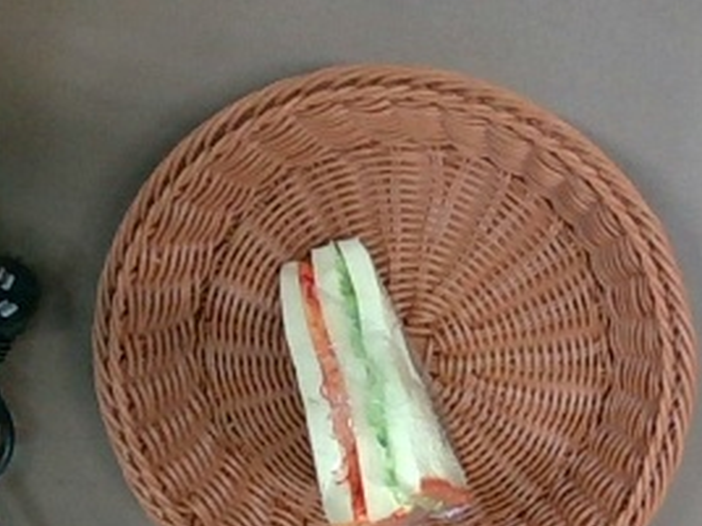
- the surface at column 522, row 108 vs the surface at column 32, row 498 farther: the surface at column 32, row 498
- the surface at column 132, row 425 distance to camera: 0.524 metres
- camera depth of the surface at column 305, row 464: 0.554 metres
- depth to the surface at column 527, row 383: 0.522 metres
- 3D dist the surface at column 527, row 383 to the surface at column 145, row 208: 0.209 metres
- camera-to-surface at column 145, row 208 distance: 0.503 metres
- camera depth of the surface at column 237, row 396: 0.556 metres
